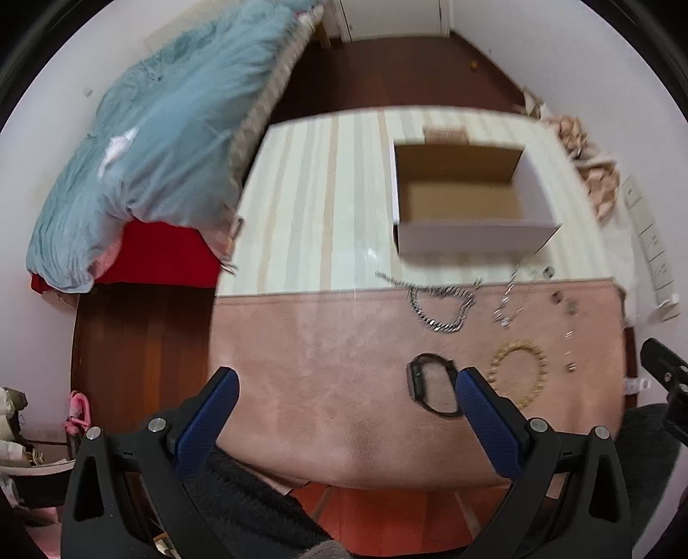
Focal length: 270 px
- greater camera distance (the spot at pixel (554, 358), the spot at pixel (492, 174)): The spot at pixel (492, 174)
- distant one of the spot at pixel (280, 143), the spot at pixel (281, 335): The spot at pixel (280, 143)
- the spot at pixel (492, 174) → the spot at pixel (281, 335) length: 0.340 m
- the spot at pixel (280, 143) to the spot at pixel (554, 358) straight line: 0.535 m
